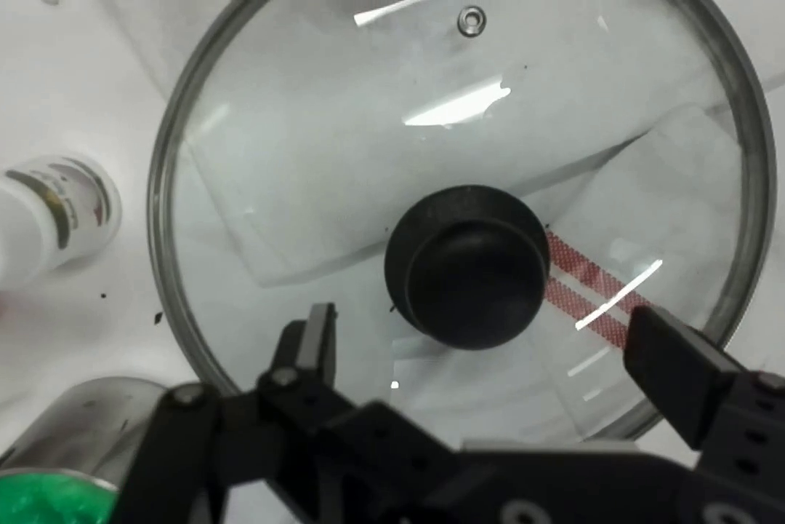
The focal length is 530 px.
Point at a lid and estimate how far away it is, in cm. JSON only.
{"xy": [472, 270], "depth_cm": 16.9}
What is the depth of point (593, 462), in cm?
9.4
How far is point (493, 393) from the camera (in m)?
0.249
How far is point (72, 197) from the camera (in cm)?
20.4
